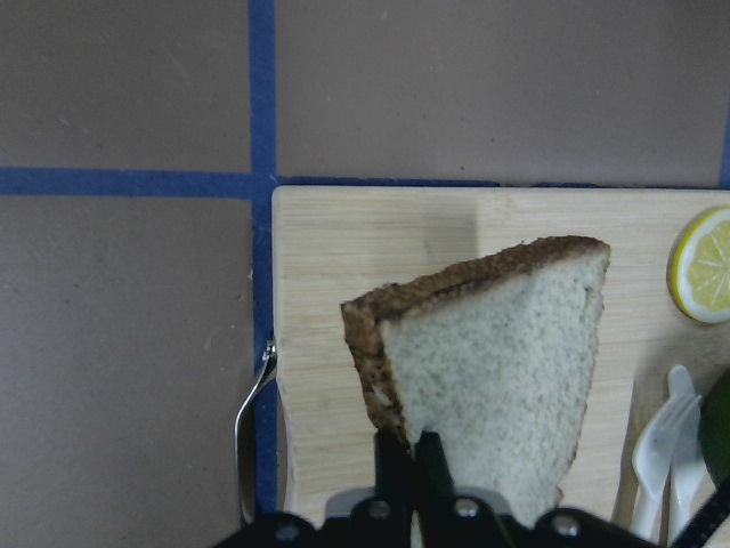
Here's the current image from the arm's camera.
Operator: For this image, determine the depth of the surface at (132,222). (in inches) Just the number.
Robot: 8.1
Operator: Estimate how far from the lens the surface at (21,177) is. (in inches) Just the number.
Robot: 7.6
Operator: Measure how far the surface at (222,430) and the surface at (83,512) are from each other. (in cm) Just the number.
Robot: 6.6
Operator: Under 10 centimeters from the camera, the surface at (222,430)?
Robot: no
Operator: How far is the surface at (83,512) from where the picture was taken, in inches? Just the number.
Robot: 8.8
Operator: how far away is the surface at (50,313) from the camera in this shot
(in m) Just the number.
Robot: 0.204
